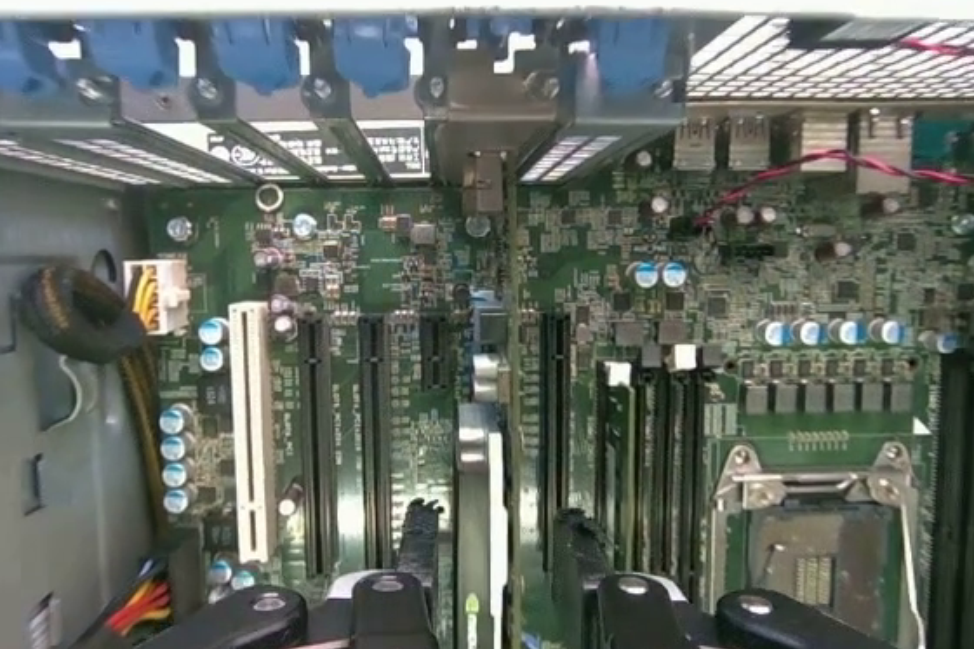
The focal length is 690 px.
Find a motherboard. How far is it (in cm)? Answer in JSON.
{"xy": [703, 367], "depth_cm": 22.3}
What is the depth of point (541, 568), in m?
0.242
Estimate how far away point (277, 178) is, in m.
0.217
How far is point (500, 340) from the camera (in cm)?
17.0
